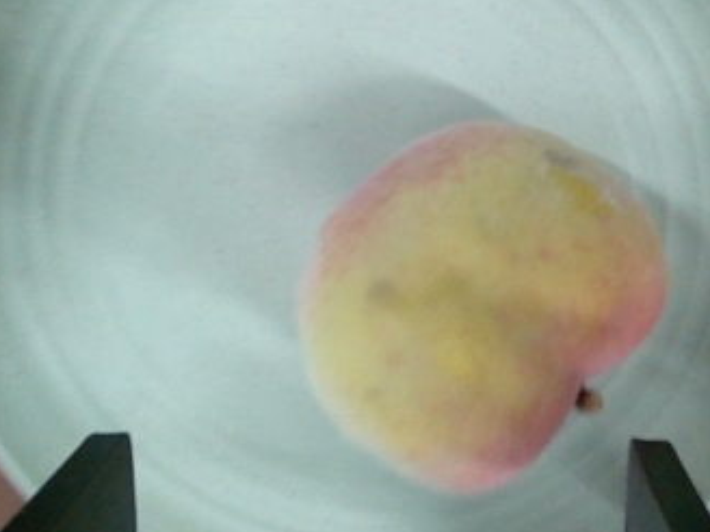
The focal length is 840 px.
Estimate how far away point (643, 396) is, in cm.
22.6
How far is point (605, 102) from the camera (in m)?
0.22
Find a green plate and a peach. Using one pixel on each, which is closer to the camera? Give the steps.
Green plate: at (133, 63), depth: about 22.4 cm
Peach: at (479, 306), depth: about 16.8 cm
Comparison: 16.8 < 22.4
Answer: peach
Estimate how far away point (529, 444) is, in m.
0.17
